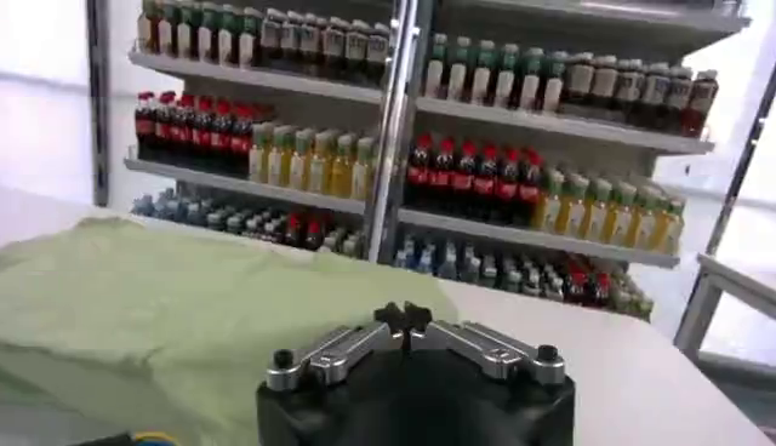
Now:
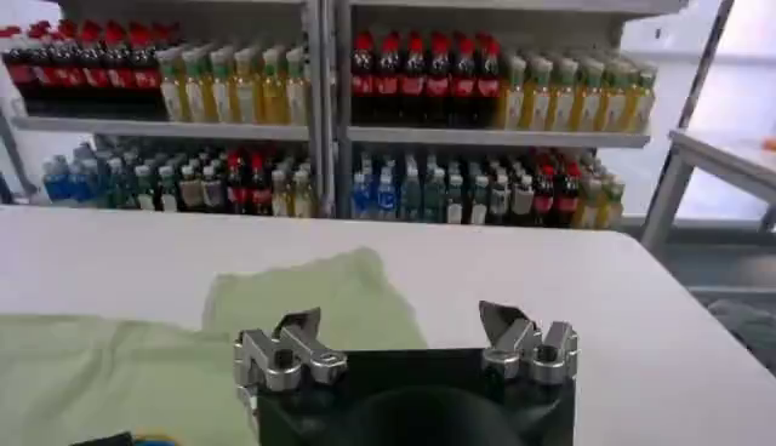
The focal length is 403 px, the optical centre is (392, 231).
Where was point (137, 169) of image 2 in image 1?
[209, 216]
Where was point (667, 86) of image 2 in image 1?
[695, 217]
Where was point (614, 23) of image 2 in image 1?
[647, 156]
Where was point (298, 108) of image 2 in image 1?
[359, 186]
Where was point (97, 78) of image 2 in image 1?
[201, 137]
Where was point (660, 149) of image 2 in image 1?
[689, 273]
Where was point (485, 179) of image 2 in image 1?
[518, 275]
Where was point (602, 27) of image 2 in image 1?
[636, 158]
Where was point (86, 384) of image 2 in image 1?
[202, 339]
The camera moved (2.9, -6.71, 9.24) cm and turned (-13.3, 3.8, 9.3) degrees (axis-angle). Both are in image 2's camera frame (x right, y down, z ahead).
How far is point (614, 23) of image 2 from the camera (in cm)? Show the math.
Same point in image 1: (647, 156)
Lens distortion: small
Corrected for the turn = (647, 156) rotated by (13.3, -3.8, -9.3) degrees = (607, 17)
Disparity in x = 607 - 614 = -7 px, too small to triangulate
Estimated depth ~ 133.8 cm
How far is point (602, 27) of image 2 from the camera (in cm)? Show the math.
Same point in image 1: (636, 158)
Lens distortion: small
Corrected for the turn = (636, 158) rotated by (13.3, -3.8, -9.3) degrees = (596, 21)
Disparity in x = 596 - 602 = -6 px, too small to triangulate
Estimated depth ~ 134.3 cm
